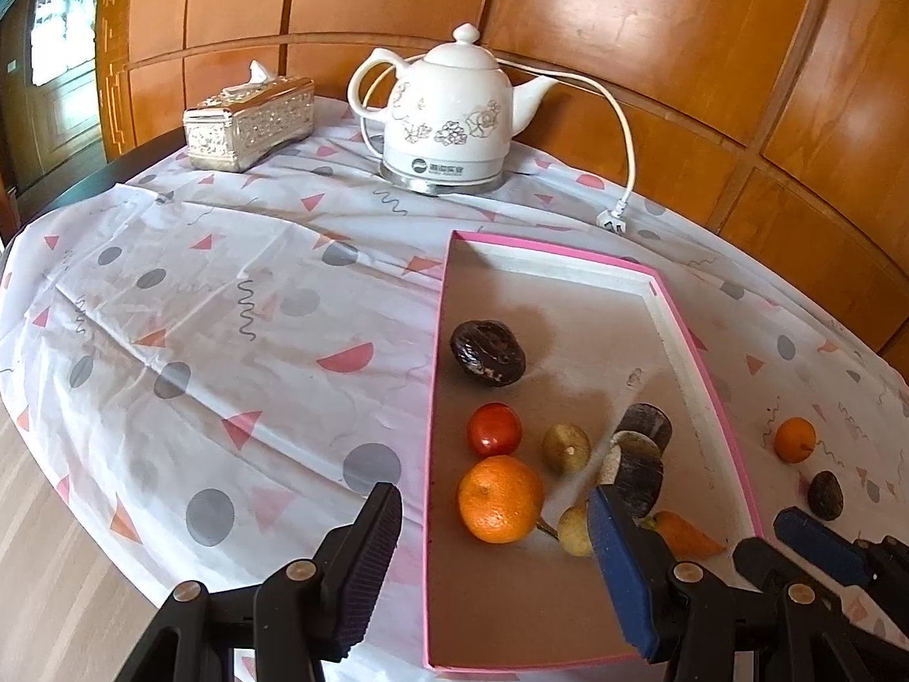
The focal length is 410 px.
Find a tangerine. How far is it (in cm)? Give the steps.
Pixel: (501, 494)
Endpoints: (500, 455), (500, 543)
Apparent size = 543 - 455 = 88 px
Actual size: about 4.0 cm
Distance = focal length * actual size / apparent size = 410 * 4.0 / 88 = 18.6 cm
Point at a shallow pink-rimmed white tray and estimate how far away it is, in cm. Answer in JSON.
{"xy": [604, 336], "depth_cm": 30.4}
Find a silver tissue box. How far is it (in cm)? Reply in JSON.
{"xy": [239, 124], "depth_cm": 35.0}
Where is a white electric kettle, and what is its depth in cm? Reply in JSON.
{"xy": [453, 112], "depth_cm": 34.3}
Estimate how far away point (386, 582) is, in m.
0.17
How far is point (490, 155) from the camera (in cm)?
39.8
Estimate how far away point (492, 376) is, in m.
0.23
